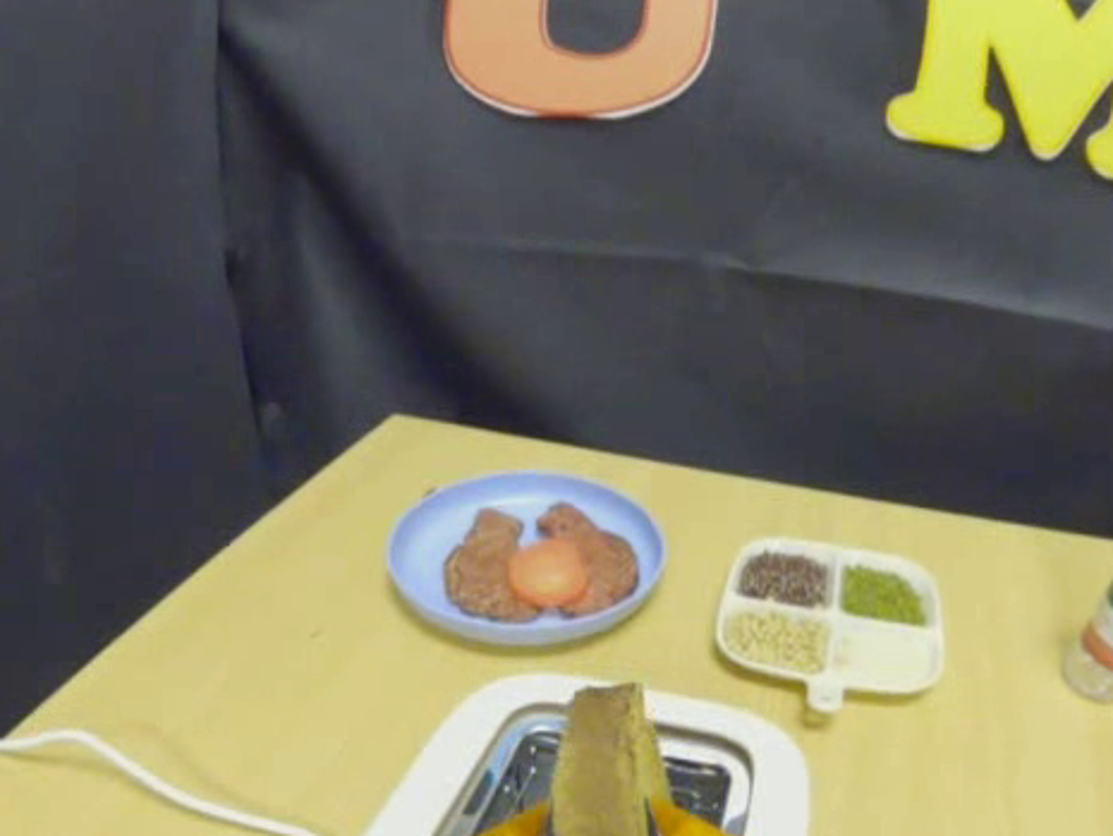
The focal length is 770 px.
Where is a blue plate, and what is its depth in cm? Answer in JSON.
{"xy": [522, 494], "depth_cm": 63.6}
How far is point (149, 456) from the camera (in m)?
0.73
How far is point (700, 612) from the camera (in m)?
0.54
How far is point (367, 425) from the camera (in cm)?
87.8
